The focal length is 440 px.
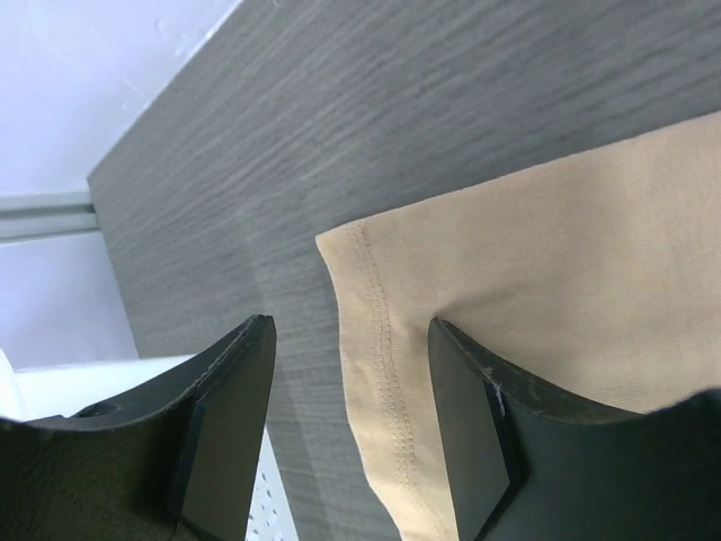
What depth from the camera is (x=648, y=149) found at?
0.104 m

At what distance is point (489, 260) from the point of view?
0.134 m

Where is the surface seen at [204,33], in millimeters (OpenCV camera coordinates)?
(-73, -111, 203)

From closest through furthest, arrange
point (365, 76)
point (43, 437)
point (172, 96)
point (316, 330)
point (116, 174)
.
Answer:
point (43, 437), point (365, 76), point (316, 330), point (172, 96), point (116, 174)

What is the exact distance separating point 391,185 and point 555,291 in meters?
0.065

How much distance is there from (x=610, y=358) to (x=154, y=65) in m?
0.235

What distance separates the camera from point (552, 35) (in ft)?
0.368

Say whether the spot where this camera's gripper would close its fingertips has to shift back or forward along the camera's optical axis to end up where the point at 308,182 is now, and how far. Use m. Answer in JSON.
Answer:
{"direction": "forward", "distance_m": 0.032}

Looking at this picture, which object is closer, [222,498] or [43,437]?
[43,437]

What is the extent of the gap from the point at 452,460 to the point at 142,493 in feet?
0.257

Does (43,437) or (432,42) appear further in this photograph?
(432,42)

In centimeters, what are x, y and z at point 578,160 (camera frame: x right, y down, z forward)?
(5.6, -2.9, 11.4)

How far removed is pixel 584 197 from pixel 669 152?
0.021 metres

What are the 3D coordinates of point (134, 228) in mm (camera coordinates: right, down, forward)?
(-154, -30, 299)

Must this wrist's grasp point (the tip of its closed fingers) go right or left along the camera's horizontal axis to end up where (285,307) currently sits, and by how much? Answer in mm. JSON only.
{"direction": "left", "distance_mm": 32}

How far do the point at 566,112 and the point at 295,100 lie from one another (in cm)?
10.4

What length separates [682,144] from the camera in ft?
0.326

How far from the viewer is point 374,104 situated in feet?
0.499

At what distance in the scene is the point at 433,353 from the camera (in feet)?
0.459

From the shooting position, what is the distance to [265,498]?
0.215 metres

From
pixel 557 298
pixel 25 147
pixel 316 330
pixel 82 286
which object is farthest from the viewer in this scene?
pixel 82 286

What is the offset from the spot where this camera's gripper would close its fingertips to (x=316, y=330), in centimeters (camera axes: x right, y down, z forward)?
(-1.7, 0.7, 4.8)

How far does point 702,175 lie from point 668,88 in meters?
0.021

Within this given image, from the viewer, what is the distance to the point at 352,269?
16.8 centimetres

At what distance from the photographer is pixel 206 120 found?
0.718ft

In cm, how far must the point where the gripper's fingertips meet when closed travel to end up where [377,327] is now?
1.8

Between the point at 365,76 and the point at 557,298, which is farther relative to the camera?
the point at 365,76
